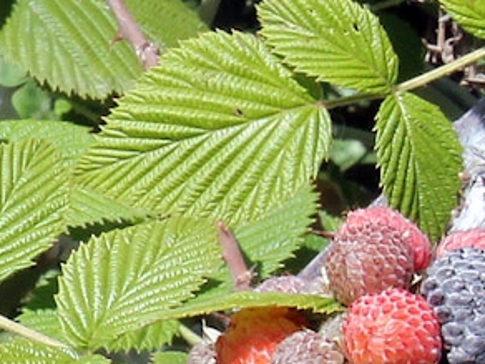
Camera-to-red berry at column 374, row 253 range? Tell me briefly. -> Somewhere near 10.9 inches.
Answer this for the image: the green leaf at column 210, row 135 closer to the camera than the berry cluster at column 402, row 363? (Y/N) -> N
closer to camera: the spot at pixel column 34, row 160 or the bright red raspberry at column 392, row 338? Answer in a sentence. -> The bright red raspberry at column 392, row 338 is the nearer one.
